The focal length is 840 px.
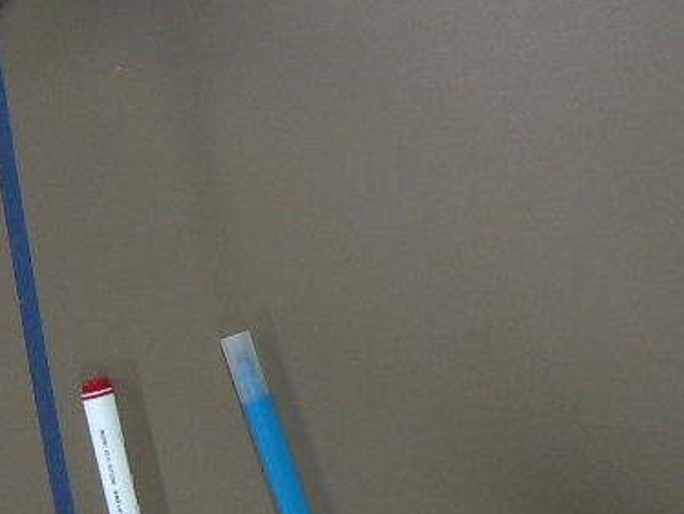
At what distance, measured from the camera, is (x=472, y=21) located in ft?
1.41

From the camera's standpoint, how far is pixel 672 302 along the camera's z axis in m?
0.43

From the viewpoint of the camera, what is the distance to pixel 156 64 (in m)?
0.44

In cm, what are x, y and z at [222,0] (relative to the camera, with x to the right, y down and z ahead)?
(-6.1, -13.1, 43.9)

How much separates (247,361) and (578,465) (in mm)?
180

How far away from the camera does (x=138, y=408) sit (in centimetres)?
45.1

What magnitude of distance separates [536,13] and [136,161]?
0.722 ft

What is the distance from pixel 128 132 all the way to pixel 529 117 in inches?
8.13

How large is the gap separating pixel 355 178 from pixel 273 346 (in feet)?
0.32

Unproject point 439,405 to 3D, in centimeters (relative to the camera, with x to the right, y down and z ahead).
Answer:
(5.1, 7.7, 43.8)

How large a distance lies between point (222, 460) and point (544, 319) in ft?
0.60

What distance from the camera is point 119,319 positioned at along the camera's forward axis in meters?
0.45

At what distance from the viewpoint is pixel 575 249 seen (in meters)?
0.43

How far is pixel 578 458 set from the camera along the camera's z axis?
433 mm

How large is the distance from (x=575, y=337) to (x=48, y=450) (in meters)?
0.28

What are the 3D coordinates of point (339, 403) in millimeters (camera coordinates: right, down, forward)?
(-1, 76, 442)

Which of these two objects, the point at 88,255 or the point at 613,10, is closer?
the point at 613,10

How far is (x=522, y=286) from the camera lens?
1.418ft

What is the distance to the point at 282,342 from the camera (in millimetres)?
444
